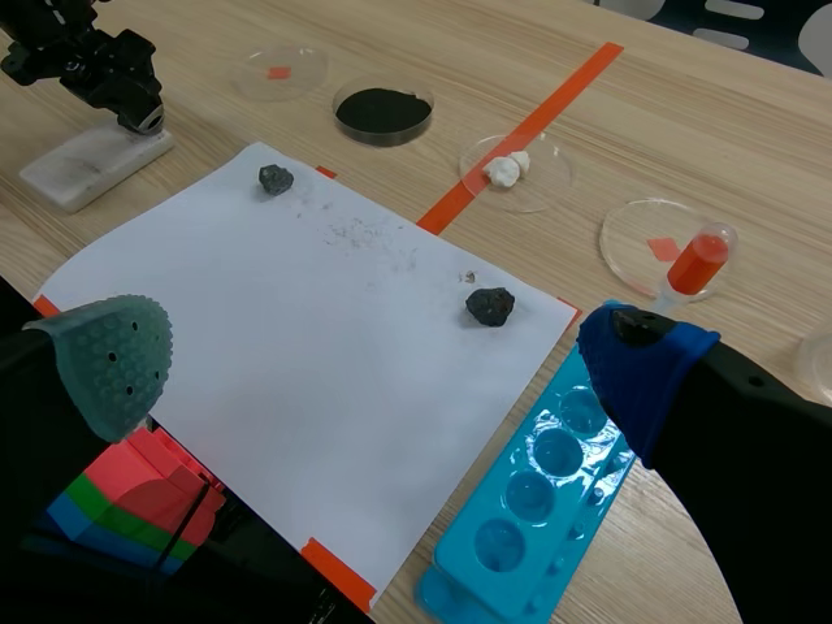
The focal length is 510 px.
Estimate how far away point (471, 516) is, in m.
0.236
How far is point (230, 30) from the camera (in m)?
0.531
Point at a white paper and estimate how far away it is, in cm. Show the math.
Pixel: (300, 339)
Endpoints: (199, 458), (377, 204)
Apparent size = √((377 − 199)² + (458 − 204)²) = 310 px
True size ≈ 21.3 cm
Distance = focal length × true size ÷ apparent size = 510 × 21.3 ÷ 310 = 35.0 cm
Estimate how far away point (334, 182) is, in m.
0.401
